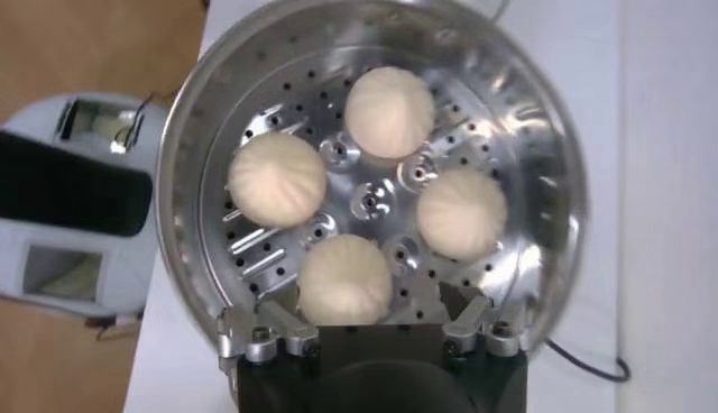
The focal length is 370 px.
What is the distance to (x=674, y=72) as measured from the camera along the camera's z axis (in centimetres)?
53.6

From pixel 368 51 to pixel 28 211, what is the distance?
78.7 centimetres

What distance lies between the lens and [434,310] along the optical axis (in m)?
0.314

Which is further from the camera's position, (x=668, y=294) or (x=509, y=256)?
(x=668, y=294)

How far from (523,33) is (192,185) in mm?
503

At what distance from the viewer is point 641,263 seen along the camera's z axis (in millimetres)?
497

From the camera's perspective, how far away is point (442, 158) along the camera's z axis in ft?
1.067

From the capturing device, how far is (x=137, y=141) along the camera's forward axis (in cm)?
96.1

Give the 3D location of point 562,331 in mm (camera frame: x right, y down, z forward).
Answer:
(261, 154, 475)

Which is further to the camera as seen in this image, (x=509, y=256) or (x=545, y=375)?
(x=545, y=375)

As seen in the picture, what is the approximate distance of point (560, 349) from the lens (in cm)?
46.1

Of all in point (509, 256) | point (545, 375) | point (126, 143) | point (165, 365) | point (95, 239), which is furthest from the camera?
point (126, 143)

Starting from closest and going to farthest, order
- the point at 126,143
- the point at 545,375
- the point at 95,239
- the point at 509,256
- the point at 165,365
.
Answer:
the point at 509,256
the point at 165,365
the point at 545,375
the point at 95,239
the point at 126,143

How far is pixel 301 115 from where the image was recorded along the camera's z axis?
0.327 meters

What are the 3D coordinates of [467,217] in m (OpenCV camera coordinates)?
(0.080, 0.003, 0.280)

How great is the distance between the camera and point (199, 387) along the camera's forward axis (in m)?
0.423

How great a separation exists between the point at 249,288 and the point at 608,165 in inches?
19.86

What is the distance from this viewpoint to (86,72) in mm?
1215

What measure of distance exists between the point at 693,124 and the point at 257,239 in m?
0.621

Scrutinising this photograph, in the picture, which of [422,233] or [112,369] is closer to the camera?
[422,233]

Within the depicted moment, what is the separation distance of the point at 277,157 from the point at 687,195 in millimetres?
574

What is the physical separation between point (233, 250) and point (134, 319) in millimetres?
855

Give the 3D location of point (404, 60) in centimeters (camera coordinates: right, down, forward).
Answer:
(3.8, -13.6, 32.9)
